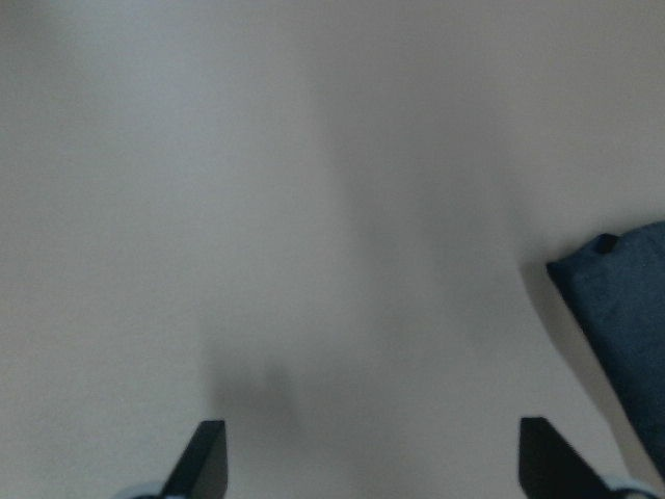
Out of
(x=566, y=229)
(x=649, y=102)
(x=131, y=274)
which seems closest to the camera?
(x=131, y=274)

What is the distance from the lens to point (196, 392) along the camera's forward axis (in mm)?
204

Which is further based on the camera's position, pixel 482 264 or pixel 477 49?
pixel 477 49

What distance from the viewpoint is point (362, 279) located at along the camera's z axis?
0.23 m

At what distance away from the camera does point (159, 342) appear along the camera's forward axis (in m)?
0.21

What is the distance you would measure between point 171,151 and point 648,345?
248 millimetres

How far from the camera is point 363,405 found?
0.681 feet

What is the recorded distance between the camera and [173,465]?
0.19 meters

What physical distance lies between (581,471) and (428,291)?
0.13 meters

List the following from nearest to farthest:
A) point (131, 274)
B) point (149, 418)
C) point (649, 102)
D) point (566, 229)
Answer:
1. point (149, 418)
2. point (131, 274)
3. point (566, 229)
4. point (649, 102)

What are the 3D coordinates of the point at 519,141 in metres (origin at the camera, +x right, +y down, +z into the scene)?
(0.102, -0.060, 0.264)

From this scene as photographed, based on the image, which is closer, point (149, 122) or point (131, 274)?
point (131, 274)

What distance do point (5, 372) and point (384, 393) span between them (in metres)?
0.16

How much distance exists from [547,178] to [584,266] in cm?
5.2

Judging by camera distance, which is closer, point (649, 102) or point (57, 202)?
point (57, 202)

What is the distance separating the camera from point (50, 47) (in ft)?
0.84

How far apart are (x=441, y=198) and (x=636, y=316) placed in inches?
4.25

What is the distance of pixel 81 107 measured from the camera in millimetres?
247

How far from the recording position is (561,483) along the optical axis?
0.349ft

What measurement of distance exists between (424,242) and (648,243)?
0.11m

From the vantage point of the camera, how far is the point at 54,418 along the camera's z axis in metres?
0.20

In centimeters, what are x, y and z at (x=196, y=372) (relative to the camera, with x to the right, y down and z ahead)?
(-5.8, 5.1, 20.7)

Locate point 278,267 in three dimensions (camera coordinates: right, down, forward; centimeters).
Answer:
(-2.5, 0.7, 22.7)
